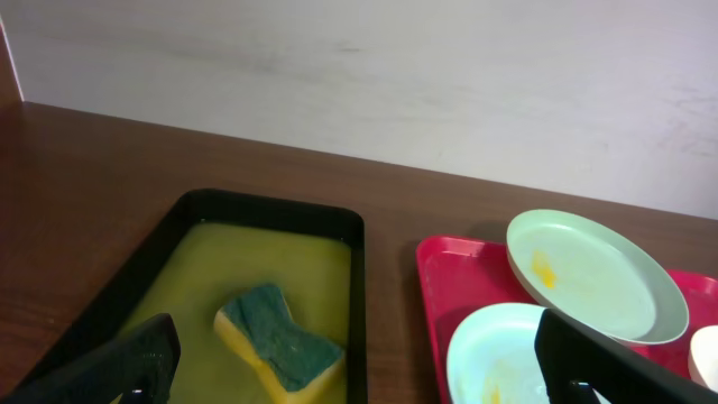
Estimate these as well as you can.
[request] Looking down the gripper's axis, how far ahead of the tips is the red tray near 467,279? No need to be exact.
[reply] about 24cm
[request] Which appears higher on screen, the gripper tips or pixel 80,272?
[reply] pixel 80,272
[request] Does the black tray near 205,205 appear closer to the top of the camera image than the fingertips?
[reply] yes
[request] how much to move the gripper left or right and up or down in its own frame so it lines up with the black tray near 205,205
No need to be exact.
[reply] left 16cm; down 10cm
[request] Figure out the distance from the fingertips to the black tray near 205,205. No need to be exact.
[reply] about 33cm
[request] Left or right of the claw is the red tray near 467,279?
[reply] right
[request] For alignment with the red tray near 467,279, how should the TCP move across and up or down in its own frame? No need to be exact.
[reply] right 11cm; down 17cm
